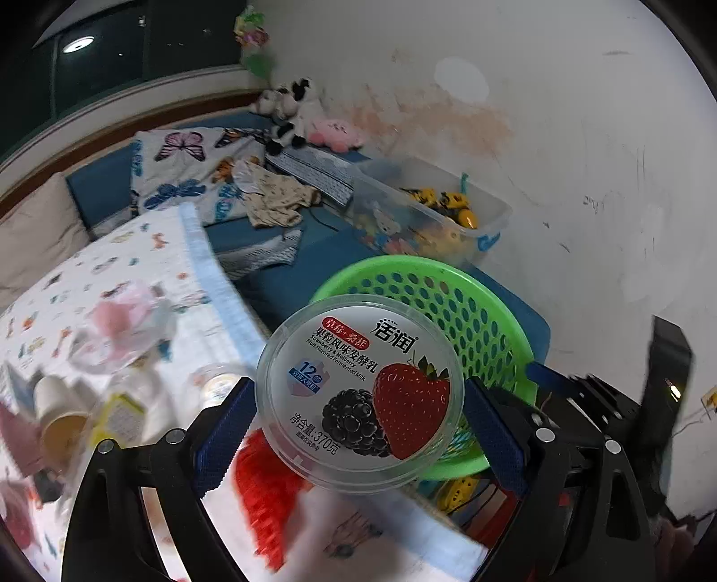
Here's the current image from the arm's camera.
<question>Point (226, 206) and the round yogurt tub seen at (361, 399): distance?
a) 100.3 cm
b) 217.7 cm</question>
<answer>a) 100.3 cm</answer>
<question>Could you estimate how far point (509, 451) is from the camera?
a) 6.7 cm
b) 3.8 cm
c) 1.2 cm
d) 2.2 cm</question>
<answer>a) 6.7 cm</answer>
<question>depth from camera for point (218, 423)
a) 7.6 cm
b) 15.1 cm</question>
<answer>a) 7.6 cm</answer>
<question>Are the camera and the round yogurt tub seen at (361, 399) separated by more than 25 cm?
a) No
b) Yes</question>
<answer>a) No</answer>
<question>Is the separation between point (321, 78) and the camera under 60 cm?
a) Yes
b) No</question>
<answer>b) No</answer>
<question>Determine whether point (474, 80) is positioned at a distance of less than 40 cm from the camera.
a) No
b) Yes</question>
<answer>a) No</answer>
